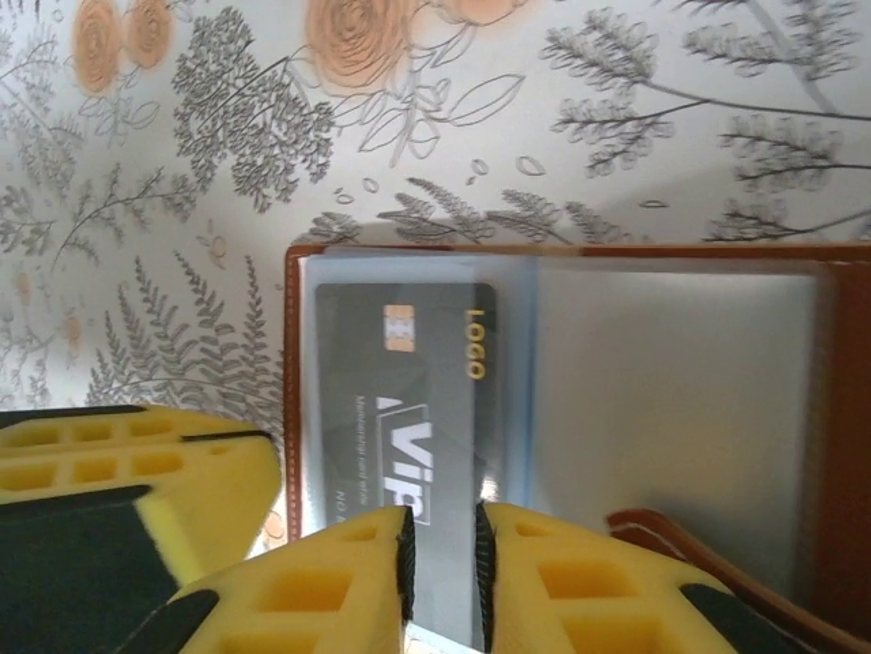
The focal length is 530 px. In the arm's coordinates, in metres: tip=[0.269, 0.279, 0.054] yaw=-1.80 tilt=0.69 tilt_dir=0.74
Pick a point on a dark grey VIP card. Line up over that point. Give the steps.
Dark grey VIP card: pixel (406, 350)
Going straight down, the gripper lands at: (517, 480)
Error right in the image: about -0.026 m
Error up in the image: about 0.028 m
Image right, in the arm's axes = (cos(yaw), sin(yaw)) = (cos(-1.80), sin(-1.80)) = (-0.227, -0.974)
Image up, in the arm's axes = (-sin(yaw), cos(yaw)) = (0.974, -0.227)
Move = error right * image right + error up * image up = -0.026 * (-0.227, -0.974) + 0.028 * (0.974, -0.227) = (0.033, 0.019) m
Goal = tip + move = (0.269, 0.279) + (0.033, 0.019) = (0.302, 0.298) m
Length of the move = sqrt(0.033^2 + 0.019^2) = 0.038 m
Lined up already (within 0.02 m)? 0.038 >= 0.02, so no
